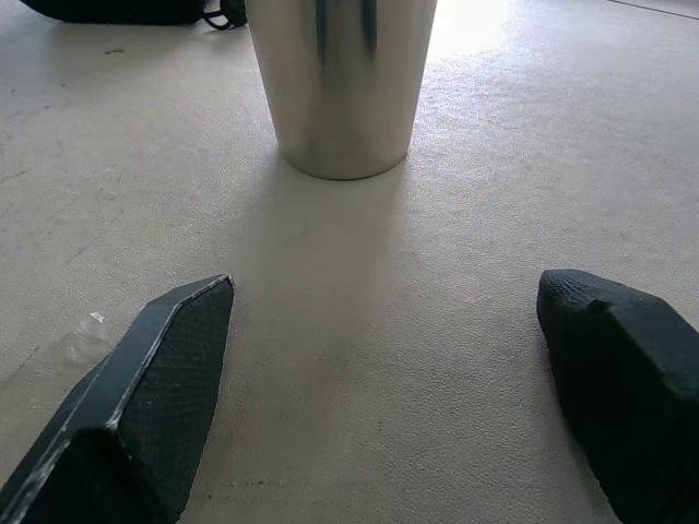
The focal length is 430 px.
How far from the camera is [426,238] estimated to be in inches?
4.74

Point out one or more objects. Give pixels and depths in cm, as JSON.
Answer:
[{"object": "cup", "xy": [340, 82], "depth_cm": 11.3}]

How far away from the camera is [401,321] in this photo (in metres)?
0.101

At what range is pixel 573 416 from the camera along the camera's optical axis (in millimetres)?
74

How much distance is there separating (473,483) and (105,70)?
0.224 m

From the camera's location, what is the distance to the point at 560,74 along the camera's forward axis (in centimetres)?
18.6

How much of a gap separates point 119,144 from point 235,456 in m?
0.127

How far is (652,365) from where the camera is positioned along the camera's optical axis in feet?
0.198

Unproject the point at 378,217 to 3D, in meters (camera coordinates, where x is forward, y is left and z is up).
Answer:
(0.127, -0.010, 0.013)

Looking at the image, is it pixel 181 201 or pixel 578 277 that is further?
pixel 181 201

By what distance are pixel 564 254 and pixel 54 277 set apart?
136 mm

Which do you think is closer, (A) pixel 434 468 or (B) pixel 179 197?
(A) pixel 434 468

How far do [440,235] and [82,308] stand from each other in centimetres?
9.5

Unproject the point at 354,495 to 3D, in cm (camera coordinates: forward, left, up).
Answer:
(7.8, -0.2, -4.2)

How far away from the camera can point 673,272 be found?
11.1 centimetres

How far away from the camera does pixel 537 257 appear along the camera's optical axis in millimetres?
115

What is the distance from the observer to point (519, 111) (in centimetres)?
16.5

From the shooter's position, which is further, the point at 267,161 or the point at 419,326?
the point at 267,161
